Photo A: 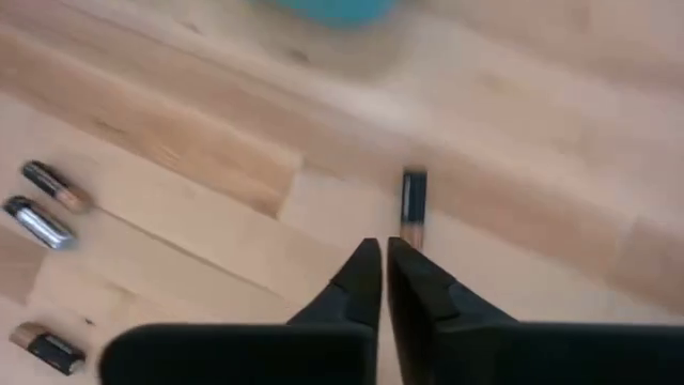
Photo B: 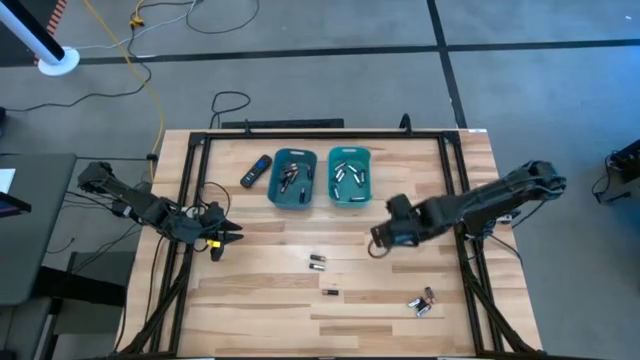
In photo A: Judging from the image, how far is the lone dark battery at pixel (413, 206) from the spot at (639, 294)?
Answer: 13.7 centimetres
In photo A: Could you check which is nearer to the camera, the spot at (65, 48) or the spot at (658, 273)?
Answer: the spot at (658, 273)
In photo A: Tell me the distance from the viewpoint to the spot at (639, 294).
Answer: 19.4 centimetres
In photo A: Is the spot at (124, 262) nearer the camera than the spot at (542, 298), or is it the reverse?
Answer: the spot at (542, 298)
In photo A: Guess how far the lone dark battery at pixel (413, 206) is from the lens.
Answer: 20.0 centimetres
